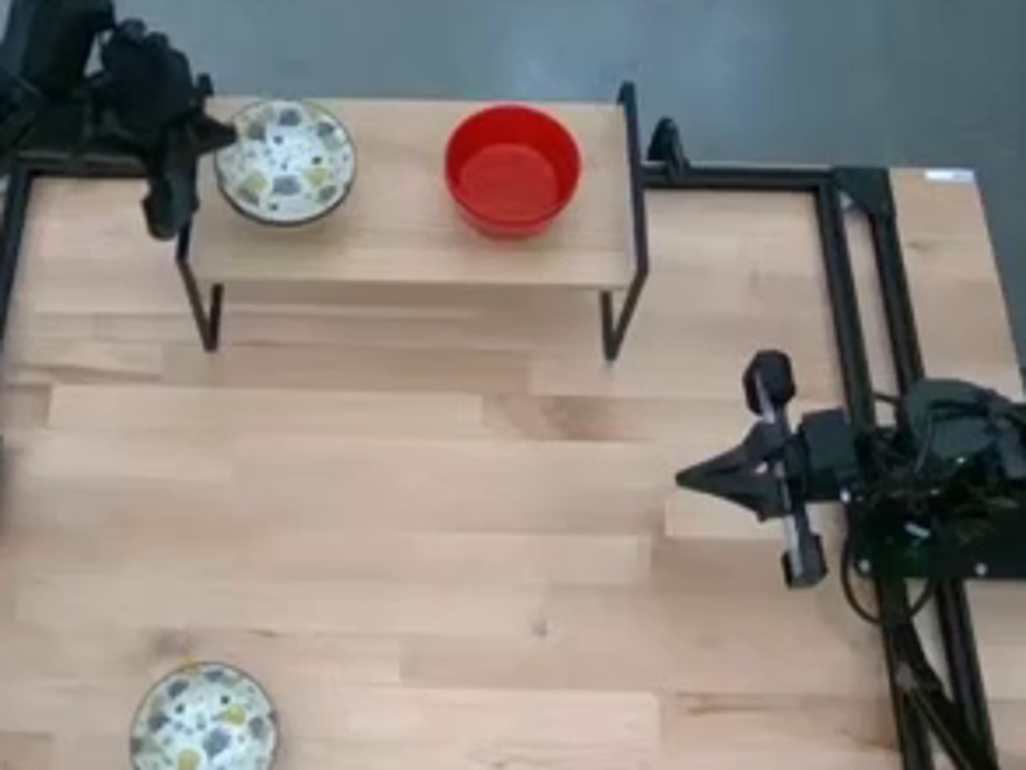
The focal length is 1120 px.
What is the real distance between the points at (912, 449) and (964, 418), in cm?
4.3
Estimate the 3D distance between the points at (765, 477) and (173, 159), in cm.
53.0
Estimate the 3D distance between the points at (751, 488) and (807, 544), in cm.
6.0
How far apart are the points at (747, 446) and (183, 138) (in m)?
0.512
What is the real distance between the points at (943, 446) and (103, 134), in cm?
65.6
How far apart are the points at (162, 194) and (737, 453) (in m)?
0.496
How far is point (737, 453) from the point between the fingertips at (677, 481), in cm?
5.2
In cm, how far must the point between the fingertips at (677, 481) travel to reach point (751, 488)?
5.7
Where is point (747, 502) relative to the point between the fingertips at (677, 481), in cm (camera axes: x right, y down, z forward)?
5.7, 1.7, 0.2
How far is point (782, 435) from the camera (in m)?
0.882
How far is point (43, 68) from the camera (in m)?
0.793
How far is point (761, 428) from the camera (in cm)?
87.7
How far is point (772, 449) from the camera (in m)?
0.879
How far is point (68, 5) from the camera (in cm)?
77.8
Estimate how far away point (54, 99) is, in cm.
82.5
